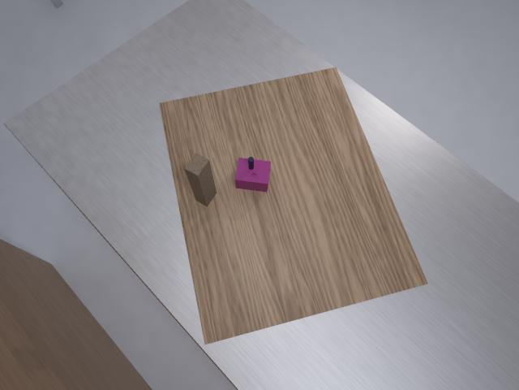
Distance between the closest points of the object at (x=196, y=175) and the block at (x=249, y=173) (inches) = 1.5
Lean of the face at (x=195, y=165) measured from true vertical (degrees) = 90
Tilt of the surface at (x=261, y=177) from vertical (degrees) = 90
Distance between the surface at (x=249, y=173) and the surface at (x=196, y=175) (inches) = 5.4
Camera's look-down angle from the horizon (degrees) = 67
